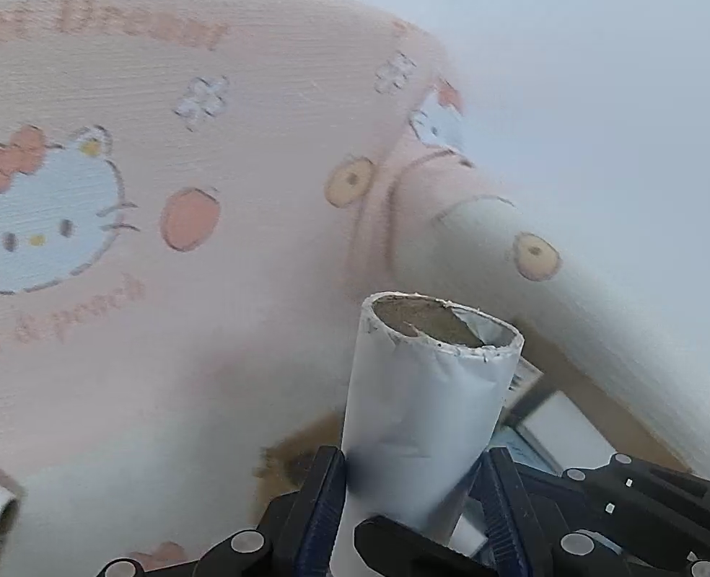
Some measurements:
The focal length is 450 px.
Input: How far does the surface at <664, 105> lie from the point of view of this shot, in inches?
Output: About 16.9 in.
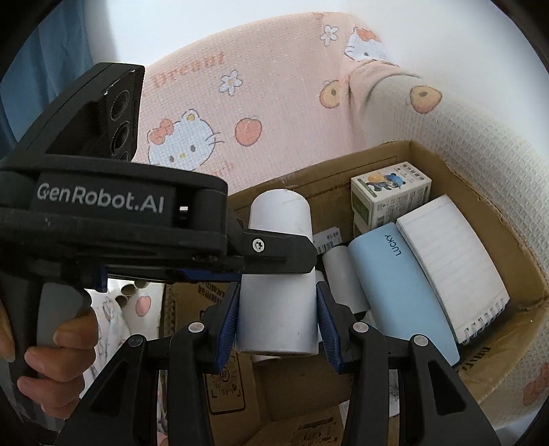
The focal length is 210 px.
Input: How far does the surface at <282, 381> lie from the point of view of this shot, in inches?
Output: About 9.0 in.
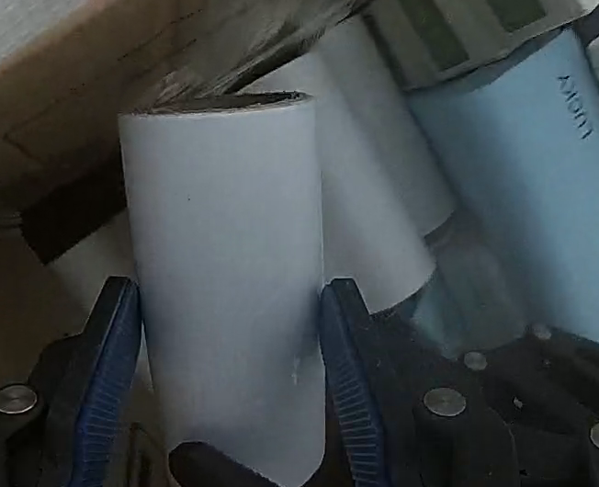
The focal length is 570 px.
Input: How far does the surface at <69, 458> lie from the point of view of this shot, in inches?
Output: About 2.9 in.
